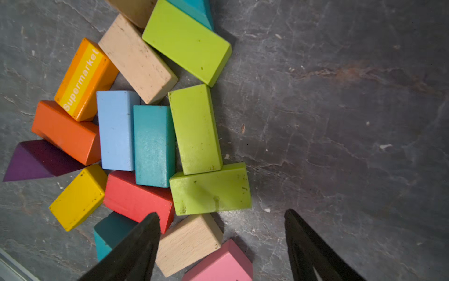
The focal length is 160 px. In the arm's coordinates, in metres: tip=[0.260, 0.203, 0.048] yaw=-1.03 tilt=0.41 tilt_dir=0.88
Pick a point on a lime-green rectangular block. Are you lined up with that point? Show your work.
Lime-green rectangular block: pixel (210, 188)
Where the gripper would land: (226, 205)
Offset right in the image ≈ -0.012 m
Offset up in the image ≈ 0.011 m
Image right, in the arm's axes = (cos(yaw), sin(yaw)) = (cos(-1.03), sin(-1.03)) = (0.515, -0.857)
Image up, in the arm's axes = (-sin(yaw), cos(yaw)) = (0.857, 0.515)
Move = offset right · image right + offset up · image up = -0.012 · (0.515, -0.857) + 0.011 · (0.857, 0.515) = (0.003, 0.016) m
New position = tip + move = (0.260, 0.203) + (0.003, 0.016) = (0.263, 0.219) m
Distance to move = √(0.003² + 0.016²) = 0.016 m
Lined up (within 0.02 m)? 0.016 < 0.02, so yes
